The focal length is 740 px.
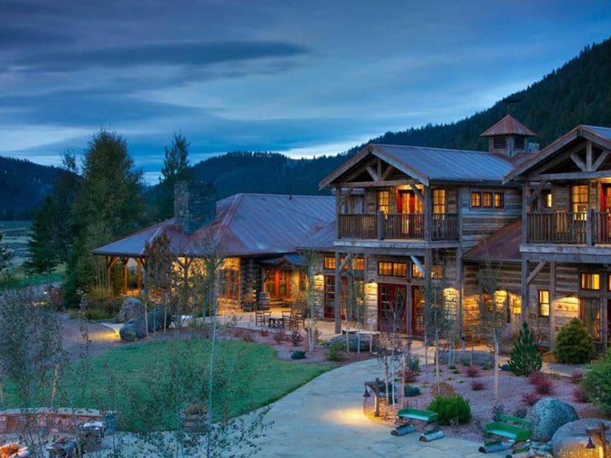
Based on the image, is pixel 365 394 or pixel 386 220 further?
pixel 386 220

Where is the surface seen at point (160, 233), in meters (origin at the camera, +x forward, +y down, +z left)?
(41.40, 0.27, 8.00)

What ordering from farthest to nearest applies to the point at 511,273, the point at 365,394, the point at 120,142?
the point at 120,142
the point at 511,273
the point at 365,394

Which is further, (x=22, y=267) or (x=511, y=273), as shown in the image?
(x=22, y=267)

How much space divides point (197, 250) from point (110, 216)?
20331mm

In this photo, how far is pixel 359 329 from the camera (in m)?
31.0

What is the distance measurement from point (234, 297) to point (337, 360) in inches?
600

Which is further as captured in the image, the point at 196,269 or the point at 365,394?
the point at 196,269

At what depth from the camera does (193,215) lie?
42.1 m

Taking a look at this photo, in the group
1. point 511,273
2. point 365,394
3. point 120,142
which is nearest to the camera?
point 365,394

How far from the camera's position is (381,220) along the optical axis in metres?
29.2

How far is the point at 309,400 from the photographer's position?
1968cm

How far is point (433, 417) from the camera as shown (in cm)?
1623

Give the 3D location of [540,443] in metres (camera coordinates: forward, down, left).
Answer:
(14.49, 4.23, -4.62)

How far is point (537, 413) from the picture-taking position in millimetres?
15013

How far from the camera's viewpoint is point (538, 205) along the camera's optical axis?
2735 centimetres

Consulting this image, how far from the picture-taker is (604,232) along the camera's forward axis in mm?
22484

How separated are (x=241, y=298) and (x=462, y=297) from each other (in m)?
14.8

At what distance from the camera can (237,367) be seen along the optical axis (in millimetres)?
14338

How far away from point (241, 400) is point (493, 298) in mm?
9469

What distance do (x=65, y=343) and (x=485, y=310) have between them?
16852mm

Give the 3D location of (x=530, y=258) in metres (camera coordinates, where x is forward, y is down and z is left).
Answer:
(24.32, 0.98, -7.41)

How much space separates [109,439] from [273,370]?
862 cm
